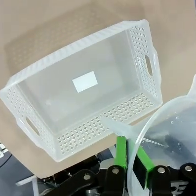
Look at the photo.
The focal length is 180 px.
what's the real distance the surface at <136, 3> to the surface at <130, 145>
Approx. 32.5 centimetres
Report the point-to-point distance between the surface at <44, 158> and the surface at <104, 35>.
Approx. 36.4 centimetres
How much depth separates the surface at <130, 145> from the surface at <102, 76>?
Approx. 27.0 centimetres
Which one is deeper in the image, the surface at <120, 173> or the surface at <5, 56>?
The surface at <5, 56>
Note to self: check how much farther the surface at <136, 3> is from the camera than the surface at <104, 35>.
Approx. 5.0 centimetres
